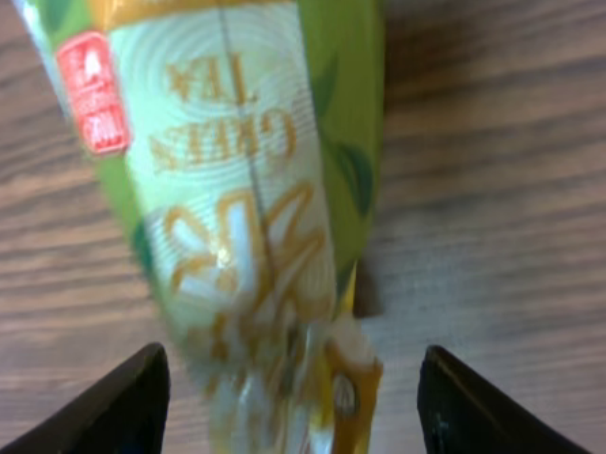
Query: whats the distance to the packet from the gripper fingers
Give it in cm. No need to be exact. Return JSON.
Result: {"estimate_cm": 7}
